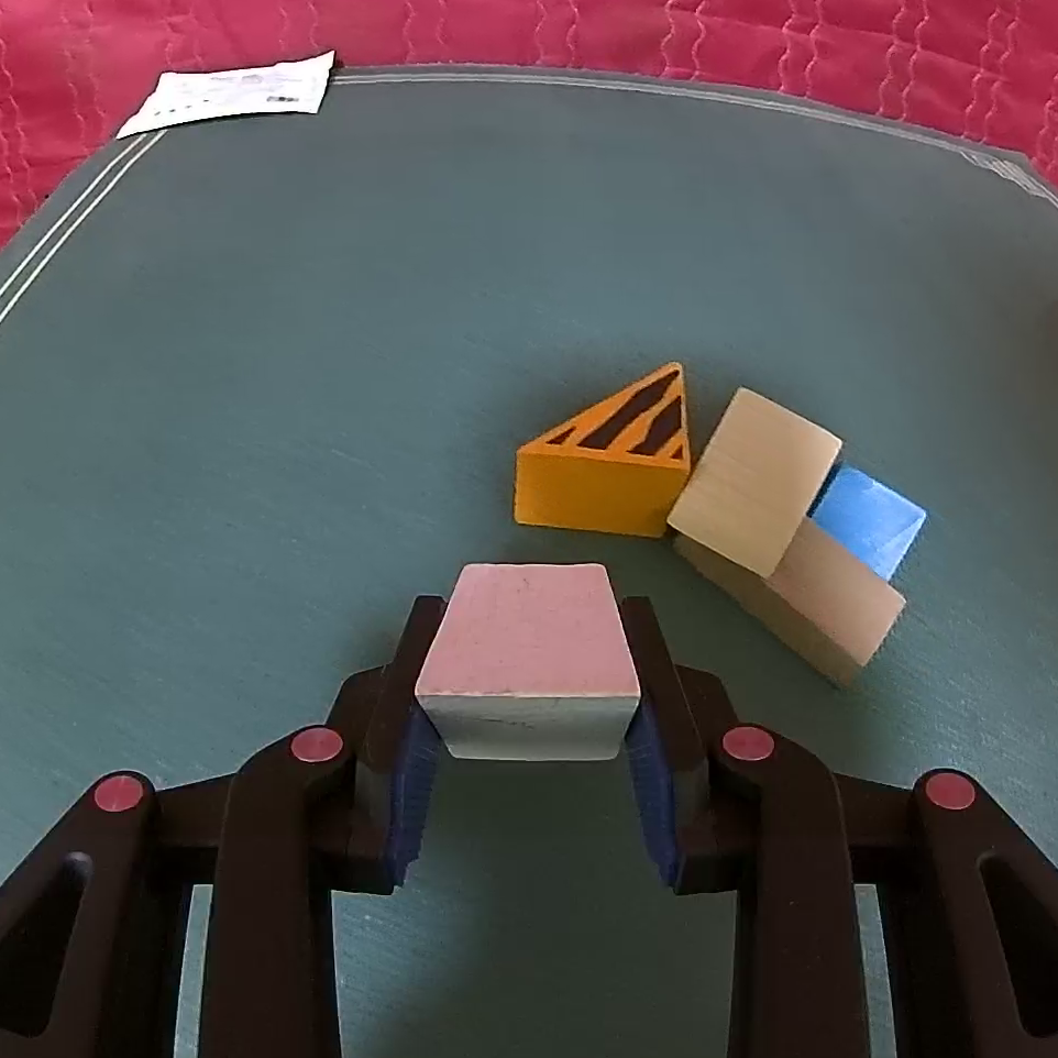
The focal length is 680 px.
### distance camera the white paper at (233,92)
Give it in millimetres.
397 millimetres

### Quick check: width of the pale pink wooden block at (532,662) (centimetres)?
3.1 centimetres

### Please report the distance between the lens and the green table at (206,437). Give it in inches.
7.6 inches

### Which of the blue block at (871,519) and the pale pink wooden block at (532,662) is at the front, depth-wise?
the pale pink wooden block

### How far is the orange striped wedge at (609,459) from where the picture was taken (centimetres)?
15.8 centimetres

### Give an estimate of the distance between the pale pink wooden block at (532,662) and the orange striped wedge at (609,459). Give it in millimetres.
69 millimetres

